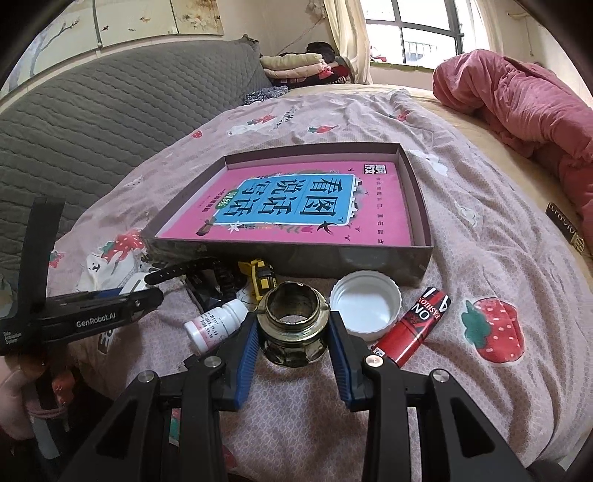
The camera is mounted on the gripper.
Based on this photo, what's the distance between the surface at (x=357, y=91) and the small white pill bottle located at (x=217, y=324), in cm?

135.7

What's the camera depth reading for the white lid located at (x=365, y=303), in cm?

15.6

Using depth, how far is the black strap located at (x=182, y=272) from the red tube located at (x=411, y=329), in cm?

20.4

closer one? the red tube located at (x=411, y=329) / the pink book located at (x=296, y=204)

red tube

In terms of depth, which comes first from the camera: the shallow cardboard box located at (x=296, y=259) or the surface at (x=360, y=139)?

shallow cardboard box located at (x=296, y=259)

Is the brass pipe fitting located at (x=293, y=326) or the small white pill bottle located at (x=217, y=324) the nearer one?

brass pipe fitting

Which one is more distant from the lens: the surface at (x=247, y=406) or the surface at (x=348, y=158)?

surface at (x=348, y=158)

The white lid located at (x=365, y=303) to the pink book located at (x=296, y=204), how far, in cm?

14.5

